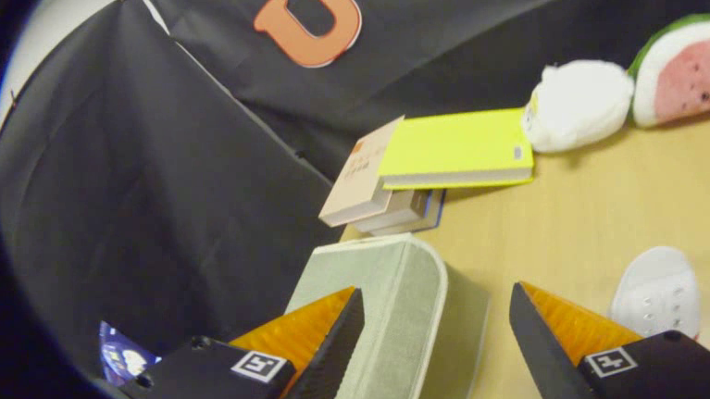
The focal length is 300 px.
The depth of point column 322, row 212 is 56.4 cm.
Point column 546, row 205 sits 34.6 cm from the camera.
Point column 337, row 13 has a depth from the camera of 55.0 cm.
Point column 316, row 359 is at a depth of 9.2 cm.
The distance of point column 342, row 128 from point column 399, row 166 is about 43.1 cm.
The estimated distance from point column 322, row 212 to point column 316, row 359 is 47.5 cm.
